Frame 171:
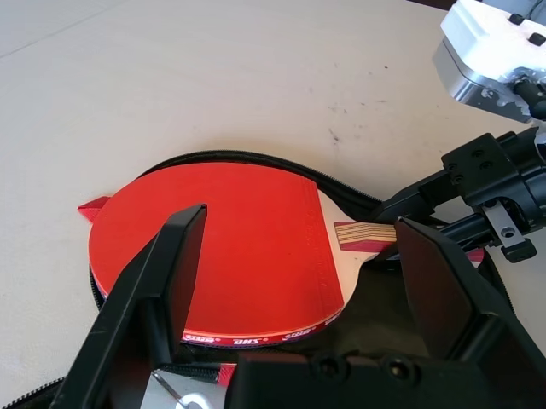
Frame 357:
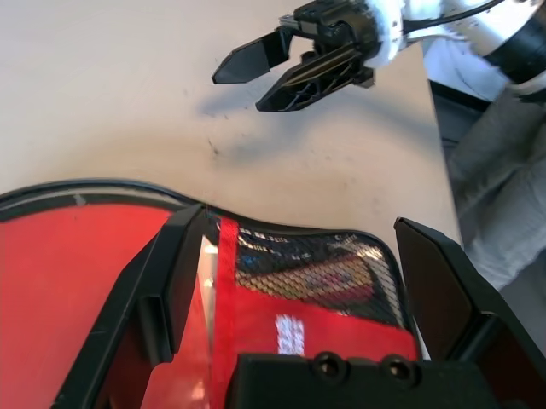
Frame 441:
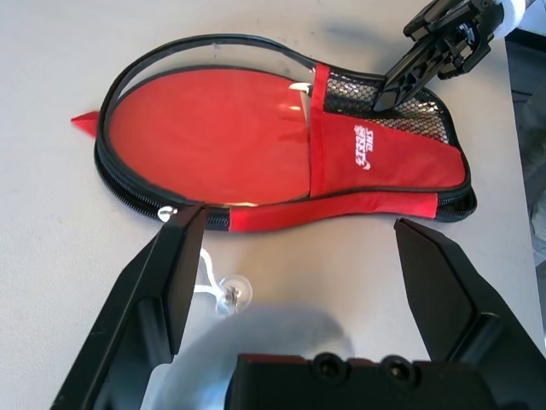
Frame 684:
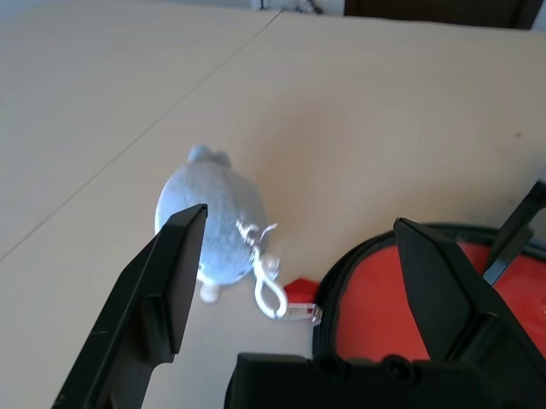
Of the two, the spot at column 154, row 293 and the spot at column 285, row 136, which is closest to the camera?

The spot at column 154, row 293

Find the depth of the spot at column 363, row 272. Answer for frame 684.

9.3 in

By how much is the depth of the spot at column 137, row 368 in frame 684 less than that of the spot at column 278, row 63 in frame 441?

9.8 in

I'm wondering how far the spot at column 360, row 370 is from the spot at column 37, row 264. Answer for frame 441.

8.3 in

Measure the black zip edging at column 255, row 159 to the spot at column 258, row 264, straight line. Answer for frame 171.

4.0 in

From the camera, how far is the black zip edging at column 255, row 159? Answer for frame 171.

10.9 in

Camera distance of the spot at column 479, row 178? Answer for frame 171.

7.6 in

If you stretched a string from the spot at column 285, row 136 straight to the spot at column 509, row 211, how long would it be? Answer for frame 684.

8.6 in

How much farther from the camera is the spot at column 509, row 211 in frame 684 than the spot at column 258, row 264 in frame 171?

2.3 in

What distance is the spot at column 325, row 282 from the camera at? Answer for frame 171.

8.1 in

